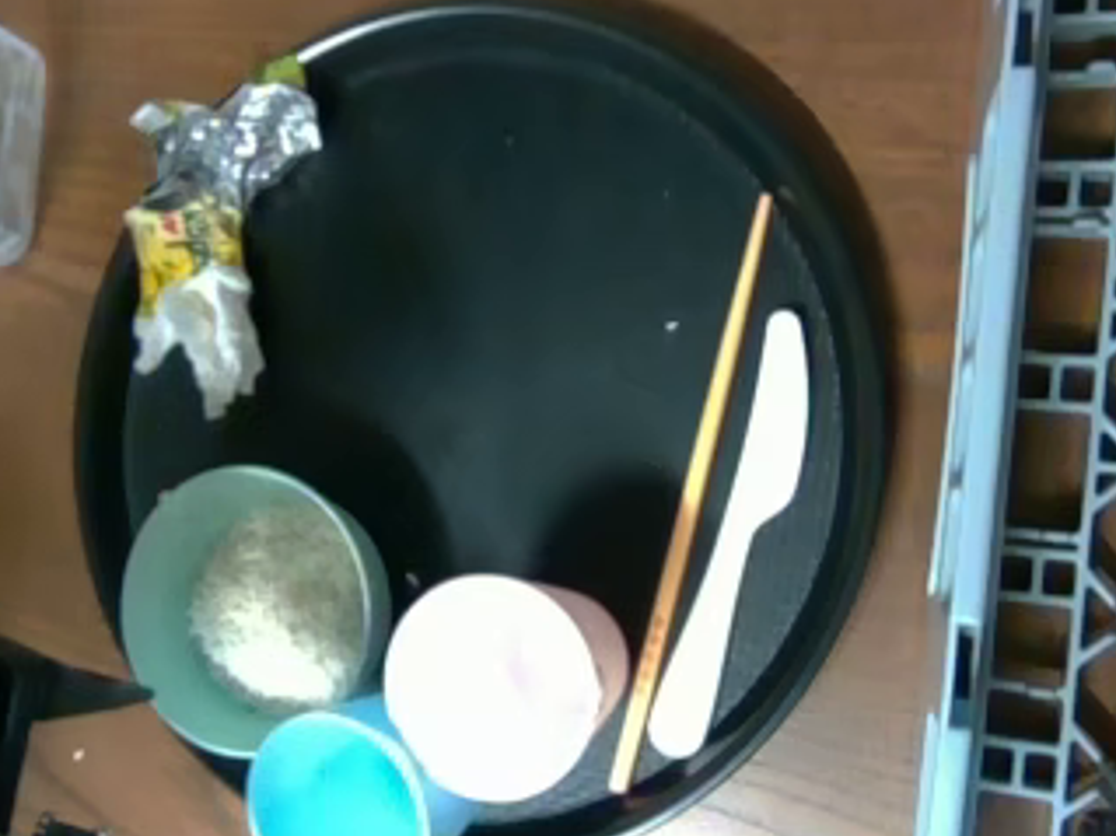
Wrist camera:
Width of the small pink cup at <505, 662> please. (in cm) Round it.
About 7 centimetres
